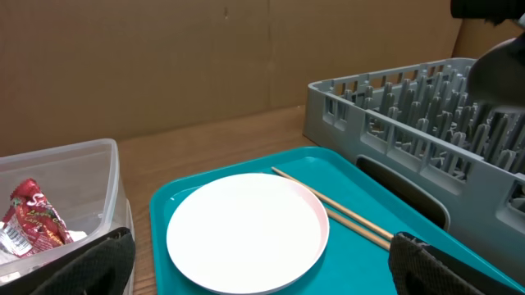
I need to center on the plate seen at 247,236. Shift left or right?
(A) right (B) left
(B)

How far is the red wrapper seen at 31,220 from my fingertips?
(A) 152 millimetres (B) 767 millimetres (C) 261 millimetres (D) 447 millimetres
(C)

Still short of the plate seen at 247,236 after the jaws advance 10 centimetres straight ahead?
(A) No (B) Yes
(B)

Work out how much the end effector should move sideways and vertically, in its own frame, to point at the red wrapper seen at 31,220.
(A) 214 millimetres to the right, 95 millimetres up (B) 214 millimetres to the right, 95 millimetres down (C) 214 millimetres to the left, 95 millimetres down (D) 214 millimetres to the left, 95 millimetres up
(C)

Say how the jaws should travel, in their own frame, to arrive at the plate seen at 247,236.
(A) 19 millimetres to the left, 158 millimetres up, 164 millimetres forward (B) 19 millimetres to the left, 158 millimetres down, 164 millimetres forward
(B)

